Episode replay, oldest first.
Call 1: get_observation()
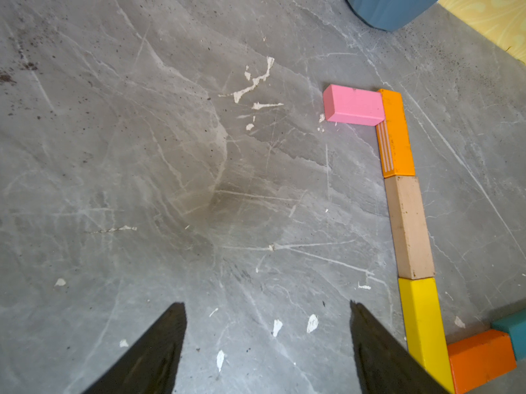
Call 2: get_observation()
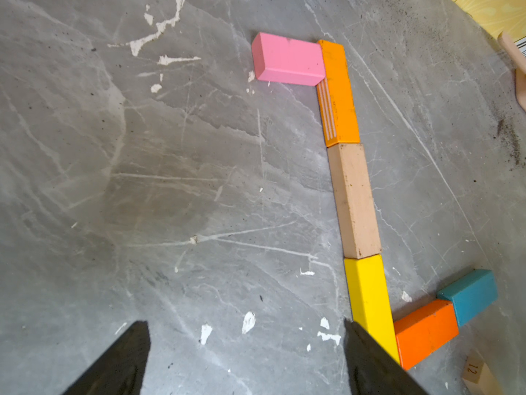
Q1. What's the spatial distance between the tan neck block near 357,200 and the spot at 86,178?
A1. 19.2 cm.

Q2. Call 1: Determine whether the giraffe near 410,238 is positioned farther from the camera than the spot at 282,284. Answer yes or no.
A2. Yes.

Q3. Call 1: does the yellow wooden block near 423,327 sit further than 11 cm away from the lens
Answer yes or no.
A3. Yes.

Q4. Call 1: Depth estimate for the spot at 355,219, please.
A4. 20.3 cm.

